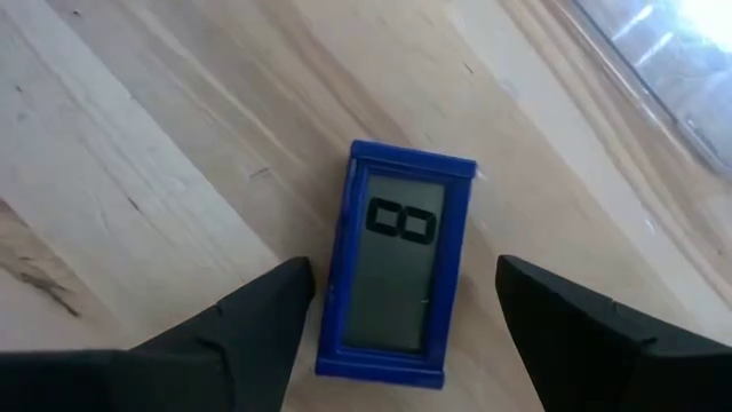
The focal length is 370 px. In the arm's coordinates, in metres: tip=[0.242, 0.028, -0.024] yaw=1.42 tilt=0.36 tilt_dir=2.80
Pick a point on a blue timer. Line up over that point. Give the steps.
Blue timer: at (394, 275)
Going straight down, the gripper lands at: (409, 268)
Error right in the picture ≈ -0.006 m
Error up in the picture ≈ 0.001 m
Picture right, in the arm's axes = (cos(yaw), sin(yaw)) = (cos(1.42), sin(1.42)) = (0.150, 0.989)
Picture up, in the arm's axes = (-sin(yaw), cos(yaw)) = (-0.989, 0.150)
Move = error right · picture right + error up · picture up = -0.006 · (0.150, 0.989) + 0.001 · (-0.989, 0.150) = (-0.002, -0.006) m
New position = tip + move = (0.242, 0.028) + (-0.002, -0.006) = (0.240, 0.022) m
Length of the move = √((-0.002)² + (-0.006)²) = 0.006 m
Lined up before the move (within 0.02 m)? 0.006 < 0.02, so yes
